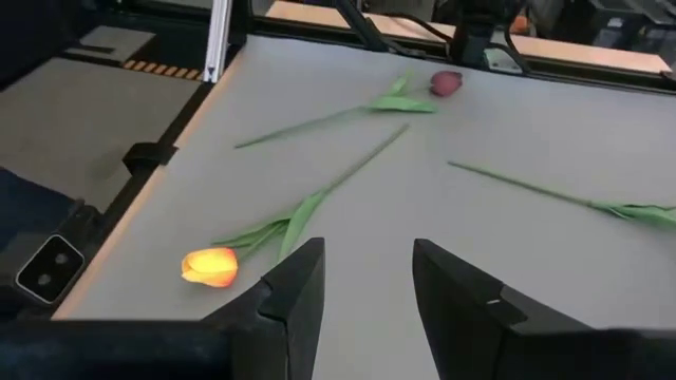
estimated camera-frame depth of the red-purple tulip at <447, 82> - 0.474 meters
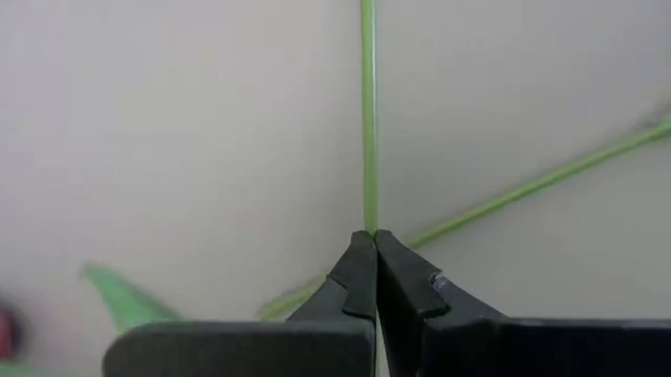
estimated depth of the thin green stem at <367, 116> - 0.125 meters
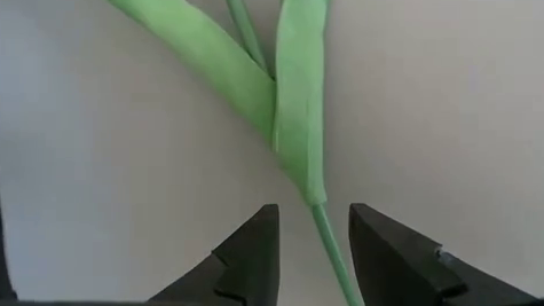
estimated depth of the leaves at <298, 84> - 0.103 meters
